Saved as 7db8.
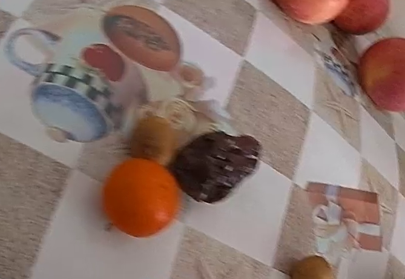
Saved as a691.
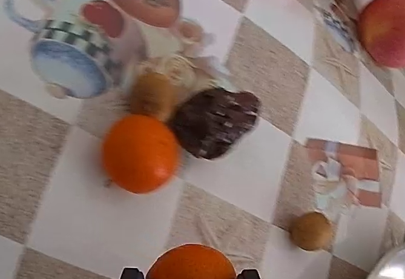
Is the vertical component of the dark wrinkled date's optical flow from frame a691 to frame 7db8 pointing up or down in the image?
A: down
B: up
A
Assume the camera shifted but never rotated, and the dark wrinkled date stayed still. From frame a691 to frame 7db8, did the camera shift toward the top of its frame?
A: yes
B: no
A
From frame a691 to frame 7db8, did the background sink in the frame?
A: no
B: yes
B
